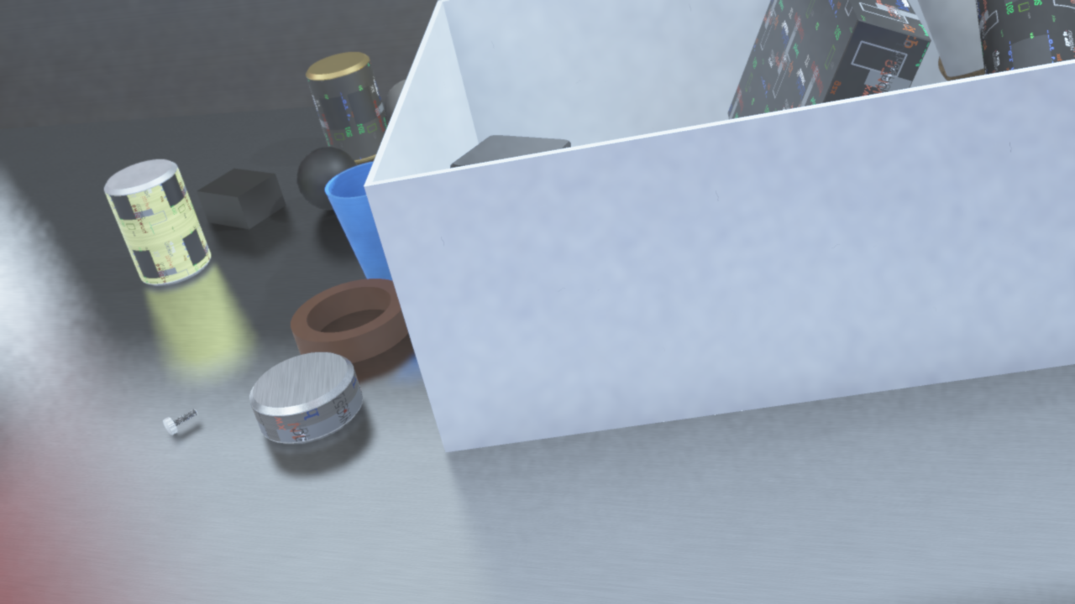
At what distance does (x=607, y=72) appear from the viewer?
122.7 centimetres

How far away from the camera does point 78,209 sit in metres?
1.567

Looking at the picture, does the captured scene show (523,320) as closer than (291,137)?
Yes

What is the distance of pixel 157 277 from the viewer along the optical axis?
1318 mm

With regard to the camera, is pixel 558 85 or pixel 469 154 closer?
pixel 469 154

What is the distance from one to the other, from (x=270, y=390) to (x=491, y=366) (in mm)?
207

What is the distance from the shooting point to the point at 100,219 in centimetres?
152.4

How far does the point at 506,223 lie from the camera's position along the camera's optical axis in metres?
0.870

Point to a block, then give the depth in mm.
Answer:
[241, 198], 1391 mm

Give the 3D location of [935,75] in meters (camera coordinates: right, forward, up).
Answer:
(0.367, 1.211, 0.210)

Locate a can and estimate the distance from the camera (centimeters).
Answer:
(158, 222), 129.0 centimeters

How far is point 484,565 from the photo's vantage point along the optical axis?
2.784ft

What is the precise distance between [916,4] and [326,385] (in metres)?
0.625

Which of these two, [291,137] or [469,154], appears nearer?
[469,154]

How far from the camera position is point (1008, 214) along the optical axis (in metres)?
0.846

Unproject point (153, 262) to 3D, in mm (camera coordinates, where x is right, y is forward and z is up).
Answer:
(-383, 1309, 40)

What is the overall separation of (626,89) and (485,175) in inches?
16.40

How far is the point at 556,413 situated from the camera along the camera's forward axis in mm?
945

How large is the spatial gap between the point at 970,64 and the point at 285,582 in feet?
2.201
